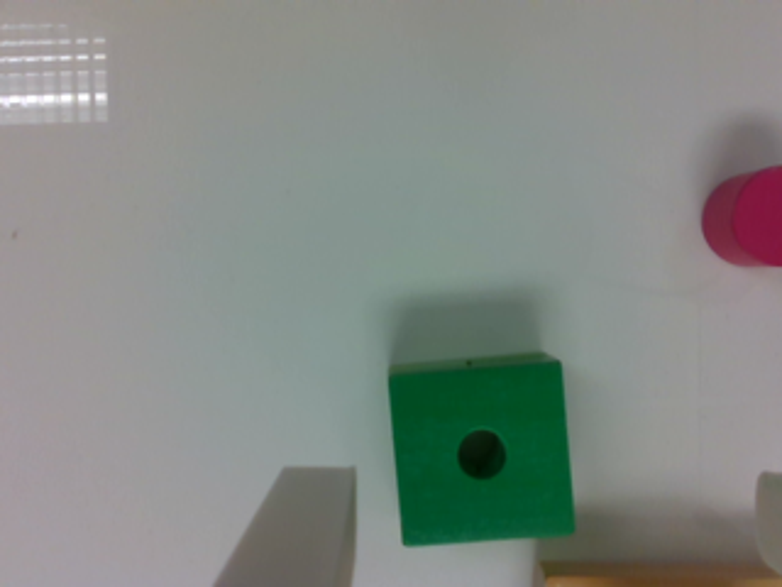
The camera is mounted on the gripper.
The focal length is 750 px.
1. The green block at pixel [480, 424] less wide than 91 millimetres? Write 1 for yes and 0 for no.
1
